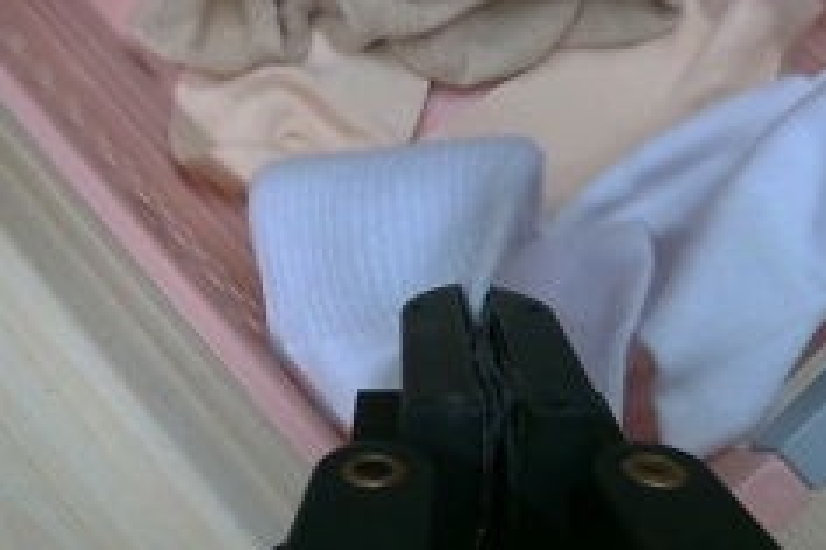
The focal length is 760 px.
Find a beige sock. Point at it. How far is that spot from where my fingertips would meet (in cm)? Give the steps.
Where the fingertips would meet: at (464, 348), depth ≈ 11.2 cm
Beige sock: at (337, 103), depth ≈ 23.9 cm
Forward = object depth − fingertip depth = 23.9 − 11.2 = 12.7 cm
Right of the fingertips ≈ -3.0 cm
Down from the fingertips ≈ -7.0 cm
Total distance = √(forward² + right² + down²) = √(12.7² + (-3.0)² + (-7.0)²) = 14.8 cm
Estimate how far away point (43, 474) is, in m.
0.232
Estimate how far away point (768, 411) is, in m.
0.151
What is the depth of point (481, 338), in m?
0.110
